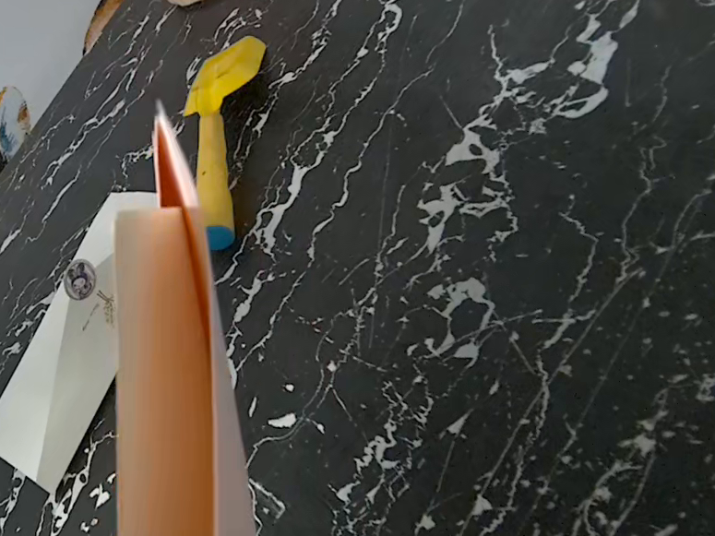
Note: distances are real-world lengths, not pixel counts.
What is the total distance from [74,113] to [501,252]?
18.36 inches

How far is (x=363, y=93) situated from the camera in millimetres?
440

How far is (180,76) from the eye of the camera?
552 mm

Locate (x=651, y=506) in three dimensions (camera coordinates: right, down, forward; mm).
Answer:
(93, 77, 266)

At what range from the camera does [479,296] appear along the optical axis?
0.331 m

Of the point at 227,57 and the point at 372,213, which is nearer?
the point at 372,213

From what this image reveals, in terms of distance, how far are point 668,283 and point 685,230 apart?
0.024 meters

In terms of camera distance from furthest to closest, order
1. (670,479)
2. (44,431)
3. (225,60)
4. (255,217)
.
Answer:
(225,60) → (255,217) → (44,431) → (670,479)

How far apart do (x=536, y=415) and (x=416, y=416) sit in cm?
4.6

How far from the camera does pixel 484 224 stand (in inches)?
13.82

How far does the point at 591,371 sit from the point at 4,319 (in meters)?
0.423

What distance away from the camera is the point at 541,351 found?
308 millimetres

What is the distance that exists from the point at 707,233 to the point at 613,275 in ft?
0.110

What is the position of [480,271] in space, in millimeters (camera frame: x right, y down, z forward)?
(52, 2, 339)

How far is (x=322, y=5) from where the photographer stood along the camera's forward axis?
1.679ft

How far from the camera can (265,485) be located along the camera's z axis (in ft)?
1.038

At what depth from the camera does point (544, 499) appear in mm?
277

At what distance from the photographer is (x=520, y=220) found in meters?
0.346

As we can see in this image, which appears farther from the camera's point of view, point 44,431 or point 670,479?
point 44,431

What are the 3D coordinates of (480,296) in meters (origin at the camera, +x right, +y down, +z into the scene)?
(0.051, 0.013, 0.332)

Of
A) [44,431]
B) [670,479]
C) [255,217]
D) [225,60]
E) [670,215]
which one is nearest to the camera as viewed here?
[670,479]

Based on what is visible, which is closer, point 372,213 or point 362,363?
point 362,363

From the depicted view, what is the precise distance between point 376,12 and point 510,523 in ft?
1.091
